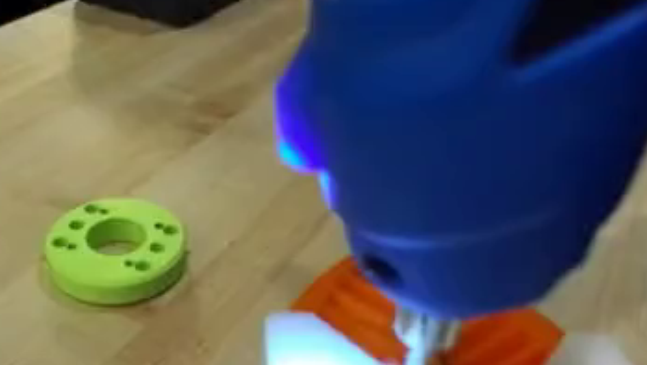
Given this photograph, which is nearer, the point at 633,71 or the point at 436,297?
the point at 633,71

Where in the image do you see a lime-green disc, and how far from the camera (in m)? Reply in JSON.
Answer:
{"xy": [115, 251], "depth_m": 0.431}

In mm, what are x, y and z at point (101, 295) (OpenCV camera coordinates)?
(-131, 67, 383)

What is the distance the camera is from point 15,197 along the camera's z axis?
18.51 inches

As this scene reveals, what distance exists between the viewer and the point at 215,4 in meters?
0.81

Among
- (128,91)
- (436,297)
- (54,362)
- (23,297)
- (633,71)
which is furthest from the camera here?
(128,91)

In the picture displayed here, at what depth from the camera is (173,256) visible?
406 mm

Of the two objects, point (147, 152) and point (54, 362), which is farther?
point (147, 152)

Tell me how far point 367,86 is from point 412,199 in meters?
0.02

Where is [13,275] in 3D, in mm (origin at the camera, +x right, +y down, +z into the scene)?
(-195, 58, 401)

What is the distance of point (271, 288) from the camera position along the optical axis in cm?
42.4

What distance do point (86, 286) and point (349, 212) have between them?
0.30 metres

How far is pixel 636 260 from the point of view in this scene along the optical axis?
0.50m

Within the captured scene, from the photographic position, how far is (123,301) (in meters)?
0.39

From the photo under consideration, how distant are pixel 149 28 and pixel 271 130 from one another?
0.26m

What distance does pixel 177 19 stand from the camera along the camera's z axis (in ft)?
2.50

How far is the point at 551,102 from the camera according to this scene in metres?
0.10

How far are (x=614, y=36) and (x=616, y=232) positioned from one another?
1.521ft
